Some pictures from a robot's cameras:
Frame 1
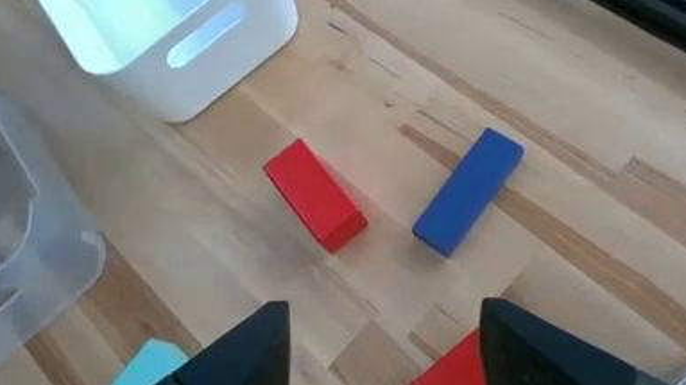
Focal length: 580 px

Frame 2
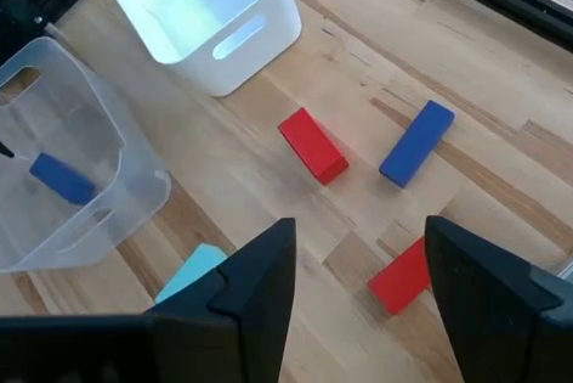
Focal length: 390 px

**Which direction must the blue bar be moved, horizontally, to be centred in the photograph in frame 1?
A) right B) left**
B)

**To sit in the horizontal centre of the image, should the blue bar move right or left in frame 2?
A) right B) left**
B)

